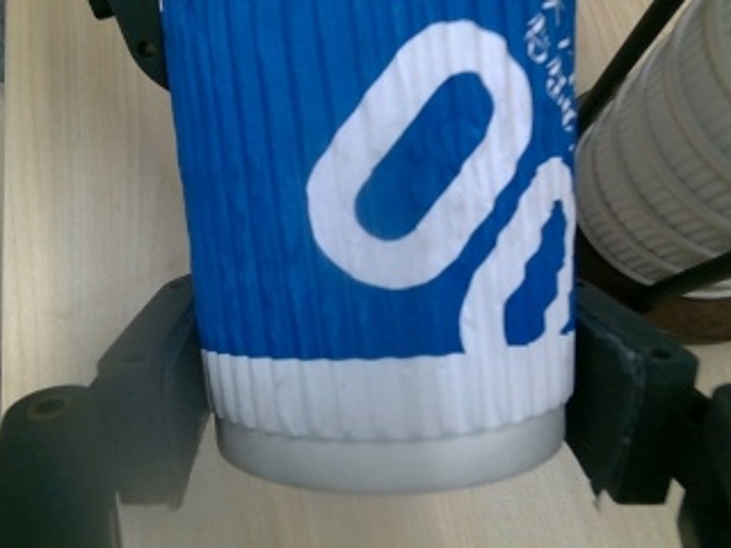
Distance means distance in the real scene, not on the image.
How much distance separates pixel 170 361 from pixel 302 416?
22 mm

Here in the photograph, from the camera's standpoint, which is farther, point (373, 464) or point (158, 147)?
point (158, 147)

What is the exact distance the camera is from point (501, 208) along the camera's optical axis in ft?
0.20

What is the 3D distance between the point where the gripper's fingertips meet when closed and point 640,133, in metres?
0.10

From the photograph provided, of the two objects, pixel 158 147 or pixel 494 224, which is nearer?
pixel 494 224

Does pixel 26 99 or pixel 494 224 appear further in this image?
pixel 26 99

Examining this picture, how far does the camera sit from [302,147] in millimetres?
59

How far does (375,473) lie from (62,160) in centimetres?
20.6

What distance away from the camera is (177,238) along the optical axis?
0.637ft

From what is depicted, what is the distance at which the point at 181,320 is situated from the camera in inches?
3.10

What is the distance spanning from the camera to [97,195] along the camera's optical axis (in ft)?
0.65

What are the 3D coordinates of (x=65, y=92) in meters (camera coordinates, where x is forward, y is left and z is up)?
(0.212, 0.136, 0.082)

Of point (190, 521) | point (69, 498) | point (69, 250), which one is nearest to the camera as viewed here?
point (69, 498)

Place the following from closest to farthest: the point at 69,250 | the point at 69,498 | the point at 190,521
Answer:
1. the point at 69,498
2. the point at 190,521
3. the point at 69,250

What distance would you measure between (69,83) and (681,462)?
0.833 feet

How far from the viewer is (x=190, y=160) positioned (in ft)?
0.22

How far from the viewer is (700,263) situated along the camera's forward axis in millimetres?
153

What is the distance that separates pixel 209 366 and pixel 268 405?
0.01 meters

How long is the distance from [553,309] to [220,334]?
0.05 m

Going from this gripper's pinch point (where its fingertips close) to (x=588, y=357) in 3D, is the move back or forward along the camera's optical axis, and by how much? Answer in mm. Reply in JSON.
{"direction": "back", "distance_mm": 32}

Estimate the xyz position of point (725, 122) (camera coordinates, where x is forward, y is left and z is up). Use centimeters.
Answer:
(12.0, -8.2, 3.5)

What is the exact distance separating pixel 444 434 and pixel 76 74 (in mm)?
236

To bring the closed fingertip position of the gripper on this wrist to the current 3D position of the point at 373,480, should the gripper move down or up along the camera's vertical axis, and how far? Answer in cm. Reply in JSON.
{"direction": "down", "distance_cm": 1.8}

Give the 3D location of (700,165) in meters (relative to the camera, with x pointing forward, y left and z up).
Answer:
(0.130, -0.083, 0.027)

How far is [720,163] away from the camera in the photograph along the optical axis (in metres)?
0.12

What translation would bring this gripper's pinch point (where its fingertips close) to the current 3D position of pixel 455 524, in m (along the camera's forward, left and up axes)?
(0.056, -0.030, -0.076)

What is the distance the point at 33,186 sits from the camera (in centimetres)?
19.9
